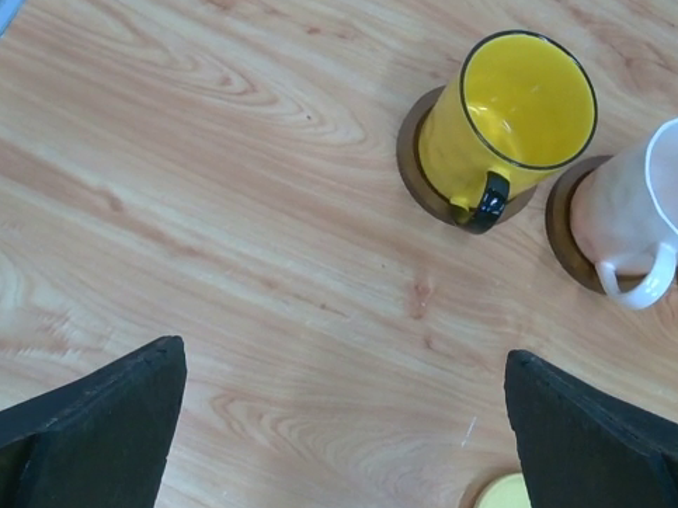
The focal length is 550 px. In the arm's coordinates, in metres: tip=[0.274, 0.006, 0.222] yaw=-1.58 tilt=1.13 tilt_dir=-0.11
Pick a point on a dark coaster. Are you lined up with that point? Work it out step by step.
Dark coaster: pixel (438, 206)
Going straight down, the gripper lands at: (274, 396)
Offset right in the picture ≈ 0.106 m
Offset up in the picture ≈ 0.134 m
Picture right, in the arm's axes = (cos(yaw), sin(yaw)) = (cos(-1.58), sin(-1.58)) = (-0.009, -1.000)
Picture up, in the arm's axes = (-sin(yaw), cos(yaw)) = (1.000, -0.009)
Move = offset right · picture right + offset up · picture up = 0.106 · (-0.009, -1.000) + 0.134 · (1.000, -0.009) = (0.133, -0.107) m
Goal = tip + move = (0.274, 0.006) + (0.133, -0.107) = (0.407, -0.101) m
Length of the move = √(0.133² + (-0.107)²) = 0.171 m
Lined up (within 0.02 m)? 0.171 ≥ 0.02, so no
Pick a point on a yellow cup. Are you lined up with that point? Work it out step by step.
Yellow cup: pixel (513, 119)
Going straight down, the gripper lands at: (274, 396)
Offset right in the picture ≈ 0.157 m
Offset up in the picture ≈ 0.198 m
Picture right, in the arm's axes = (cos(yaw), sin(yaw)) = (cos(-1.58), sin(-1.58)) = (-0.009, -1.000)
Picture up, in the arm's axes = (-sin(yaw), cos(yaw)) = (1.000, -0.009)
Move = offset right · picture right + offset up · picture up = 0.157 · (-0.009, -1.000) + 0.198 · (1.000, -0.009) = (0.197, -0.159) m
Goal = tip + move = (0.274, 0.006) + (0.197, -0.159) = (0.471, -0.153) m
Length of the move = √(0.197² + (-0.159)²) = 0.253 m
Lined up (within 0.02 m)? 0.253 ≥ 0.02, so no
